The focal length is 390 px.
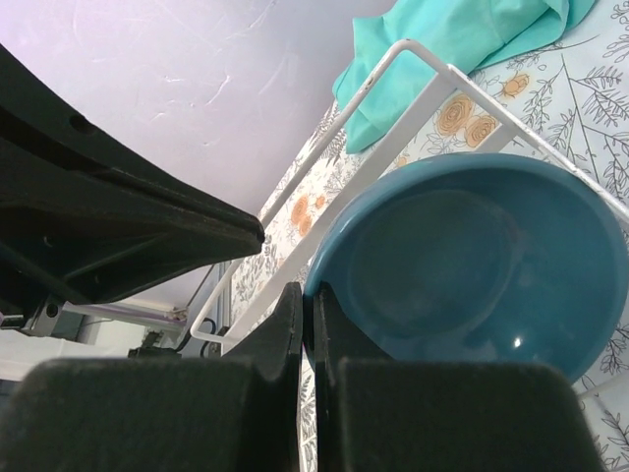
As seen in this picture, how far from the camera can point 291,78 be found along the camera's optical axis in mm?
580

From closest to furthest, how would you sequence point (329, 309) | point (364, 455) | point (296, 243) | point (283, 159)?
point (364, 455)
point (329, 309)
point (296, 243)
point (283, 159)

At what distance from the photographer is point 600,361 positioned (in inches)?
7.38

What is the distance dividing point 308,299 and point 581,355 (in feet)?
0.37

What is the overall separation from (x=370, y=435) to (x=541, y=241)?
15.2 centimetres

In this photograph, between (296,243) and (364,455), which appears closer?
(364,455)

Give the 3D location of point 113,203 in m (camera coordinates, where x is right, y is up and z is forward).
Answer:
(-0.072, 0.013, 0.137)

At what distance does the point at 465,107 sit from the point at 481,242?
0.20m

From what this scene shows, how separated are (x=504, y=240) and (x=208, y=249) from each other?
0.412 ft

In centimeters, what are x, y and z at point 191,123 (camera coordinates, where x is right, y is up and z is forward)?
(-19.6, 18.5, 61.0)

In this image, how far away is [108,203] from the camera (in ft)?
0.45

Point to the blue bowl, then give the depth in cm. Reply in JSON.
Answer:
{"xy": [482, 266], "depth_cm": 17.1}

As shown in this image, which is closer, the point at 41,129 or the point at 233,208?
the point at 41,129

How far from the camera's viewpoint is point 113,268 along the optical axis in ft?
0.56

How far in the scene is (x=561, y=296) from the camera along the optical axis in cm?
15.5

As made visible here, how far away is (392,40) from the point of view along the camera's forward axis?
0.43 metres

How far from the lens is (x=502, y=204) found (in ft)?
0.50

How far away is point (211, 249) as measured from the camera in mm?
163
